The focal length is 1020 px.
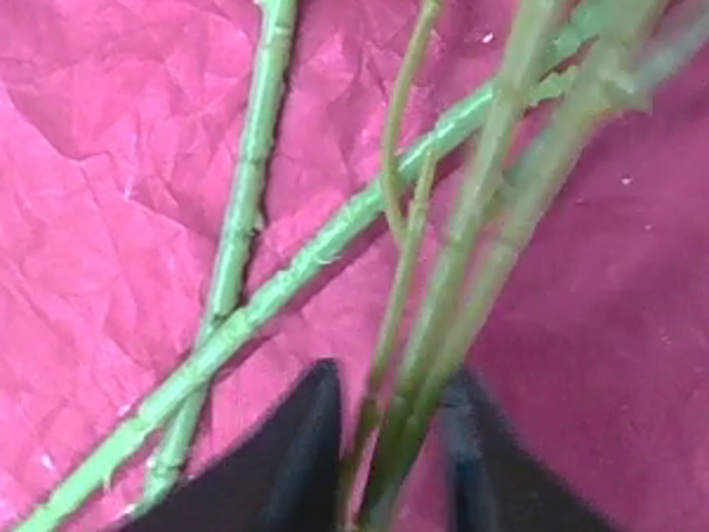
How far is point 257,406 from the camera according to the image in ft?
0.57

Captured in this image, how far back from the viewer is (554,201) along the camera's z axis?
15.9 cm

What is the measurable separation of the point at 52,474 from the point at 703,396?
0.364 feet

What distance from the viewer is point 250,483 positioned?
97mm

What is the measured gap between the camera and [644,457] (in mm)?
161

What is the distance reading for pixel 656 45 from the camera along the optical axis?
0.15 m

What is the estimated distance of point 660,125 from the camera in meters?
0.15

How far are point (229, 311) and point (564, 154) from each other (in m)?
0.06

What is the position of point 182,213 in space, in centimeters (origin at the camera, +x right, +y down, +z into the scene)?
(-2.8, -0.9, 17.0)

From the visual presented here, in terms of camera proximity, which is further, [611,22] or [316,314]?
[316,314]

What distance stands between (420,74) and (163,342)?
62mm

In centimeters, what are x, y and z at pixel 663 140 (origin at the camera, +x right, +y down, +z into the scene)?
(4.8, -2.0, 15.5)

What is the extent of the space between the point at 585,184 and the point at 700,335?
3.0cm

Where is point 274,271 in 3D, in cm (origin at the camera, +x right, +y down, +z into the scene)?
(-1.3, 0.1, 16.9)

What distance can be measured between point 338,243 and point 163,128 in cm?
3.5

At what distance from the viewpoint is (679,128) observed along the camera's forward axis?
15.4 centimetres

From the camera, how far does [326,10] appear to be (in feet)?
0.53

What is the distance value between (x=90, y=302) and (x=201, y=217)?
0.03 metres

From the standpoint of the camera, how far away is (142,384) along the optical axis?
0.18 m
